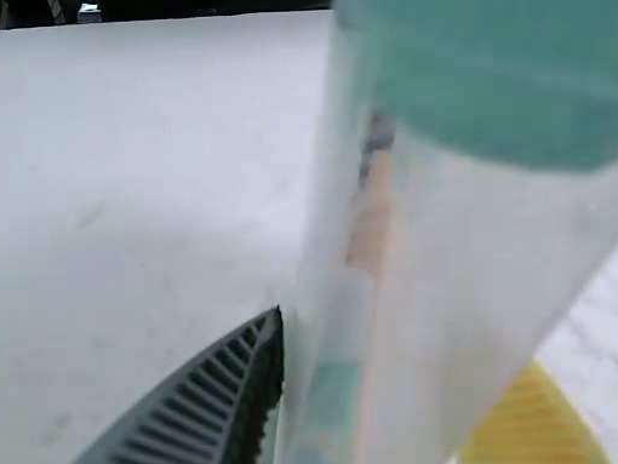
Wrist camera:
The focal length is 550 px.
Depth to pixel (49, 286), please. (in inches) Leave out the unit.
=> 10.5
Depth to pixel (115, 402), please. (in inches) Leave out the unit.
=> 9.2
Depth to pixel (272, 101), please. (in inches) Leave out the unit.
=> 14.4
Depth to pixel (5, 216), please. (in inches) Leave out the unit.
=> 11.6
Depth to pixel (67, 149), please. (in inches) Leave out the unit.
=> 12.9
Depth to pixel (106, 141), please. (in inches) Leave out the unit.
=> 13.1
